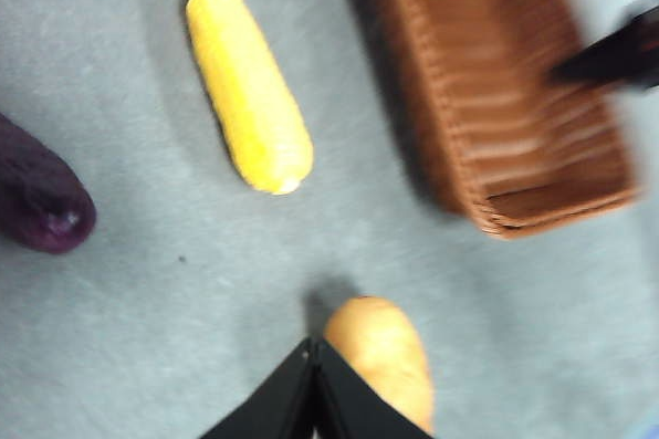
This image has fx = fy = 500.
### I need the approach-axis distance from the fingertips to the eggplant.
Still 9.5 cm.

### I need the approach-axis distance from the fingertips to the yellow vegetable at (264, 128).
Still 17.6 cm.

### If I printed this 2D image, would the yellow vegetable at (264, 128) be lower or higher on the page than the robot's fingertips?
The yellow vegetable at (264, 128) is higher in the 2D image.

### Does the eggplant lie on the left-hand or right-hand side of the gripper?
For the eggplant, it's left.

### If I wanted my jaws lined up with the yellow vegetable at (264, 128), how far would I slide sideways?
2.7 cm to the left.

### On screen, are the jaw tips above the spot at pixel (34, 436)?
Yes.

